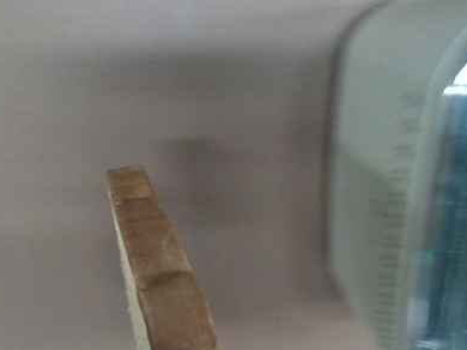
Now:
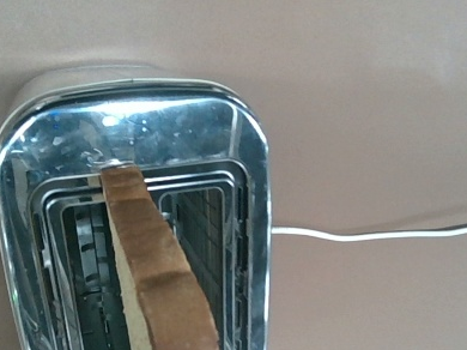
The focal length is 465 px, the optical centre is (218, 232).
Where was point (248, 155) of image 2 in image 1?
out of view
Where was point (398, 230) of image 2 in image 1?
out of view
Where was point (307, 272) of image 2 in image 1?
out of view
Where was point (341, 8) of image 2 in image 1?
out of view
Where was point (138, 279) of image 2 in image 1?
moved
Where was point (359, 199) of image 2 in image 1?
out of view
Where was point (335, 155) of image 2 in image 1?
out of view
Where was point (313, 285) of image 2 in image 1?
out of view
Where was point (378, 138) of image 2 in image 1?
out of view
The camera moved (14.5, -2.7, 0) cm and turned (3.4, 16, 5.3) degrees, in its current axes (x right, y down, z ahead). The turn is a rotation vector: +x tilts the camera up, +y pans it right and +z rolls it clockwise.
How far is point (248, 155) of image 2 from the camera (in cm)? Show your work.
Same point in image 1: out of view, so can't triangulate
Depth by eye ≈ 26.2 cm
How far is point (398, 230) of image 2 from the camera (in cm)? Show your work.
Same point in image 1: out of view, so can't triangulate
Depth by eye ≈ 57.0 cm
